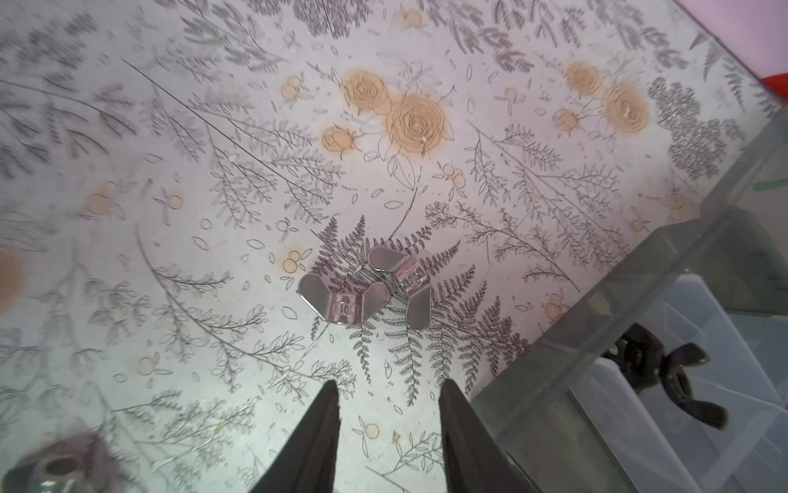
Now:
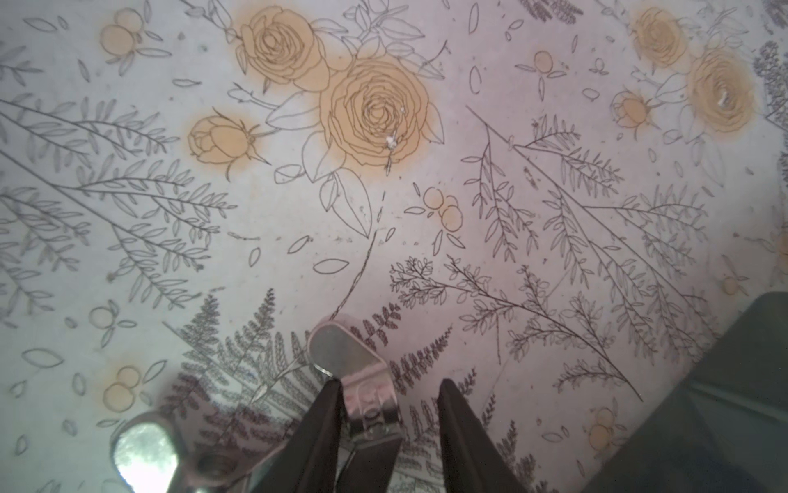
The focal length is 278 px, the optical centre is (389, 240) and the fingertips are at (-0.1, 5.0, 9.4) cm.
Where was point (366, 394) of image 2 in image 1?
[407, 268]
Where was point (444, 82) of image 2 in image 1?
[453, 107]
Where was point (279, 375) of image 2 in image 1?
[367, 260]
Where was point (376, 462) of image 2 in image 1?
[421, 297]
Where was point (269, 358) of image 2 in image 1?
[362, 251]
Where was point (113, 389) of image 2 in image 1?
[287, 261]
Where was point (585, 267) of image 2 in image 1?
[539, 210]
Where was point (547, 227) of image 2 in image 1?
[515, 187]
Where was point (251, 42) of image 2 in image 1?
[351, 90]
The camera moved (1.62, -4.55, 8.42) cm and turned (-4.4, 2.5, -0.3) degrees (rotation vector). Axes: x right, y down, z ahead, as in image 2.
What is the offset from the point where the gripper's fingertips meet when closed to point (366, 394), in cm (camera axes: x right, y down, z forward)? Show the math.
Match in image 1: (407, 268)
Lens distortion: small
With the camera's turn undone = (407, 268) rotated by (4.4, -2.5, 0.3) degrees = (395, 247)
Disparity in y = 247 - 394 = -147 px
Pixels from centre = 247 - 240 = 7 px
Depth = (focal length * move down - pixels from centre * move ahead) / disparity = (278 * (-4.55) - 7 * 8.42) / (-147) = (-1264.9 - 58.94) / (-147) = -1323.84 / (-147) = 9.0 cm
Right of the camera ~ -0.7 cm
Down from the camera ~ 4.7 cm
Offset = (right, down, depth) - fingertips = (-0.7, 4.7, 9.0) - (-0.1, 5.0, 9.4) = (-0.6, -0.3, -0.4) cm
Would the fingertips close on that exact spot? yes
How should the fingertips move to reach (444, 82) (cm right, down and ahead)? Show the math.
Match in image 1: (453, 107)
Lens distortion: small
With the camera's turn undone = (453, 107) rotated by (4.4, -2.5, 0.3) degrees = (443, 81)
Disparity in x = 443 - 444 = -1 px, too small to triangulate
Depth by eye ~ 11.2 cm
Right of the camera ~ 2.2 cm
Down from the camera ~ -6.0 cm
Offset = (right, down, depth) - fingertips = (2.2, -6.0, 11.2) - (-0.1, 5.0, 9.4) = (2.3, -11.0, 1.8) cm
Would the fingertips close on that exact spot? no
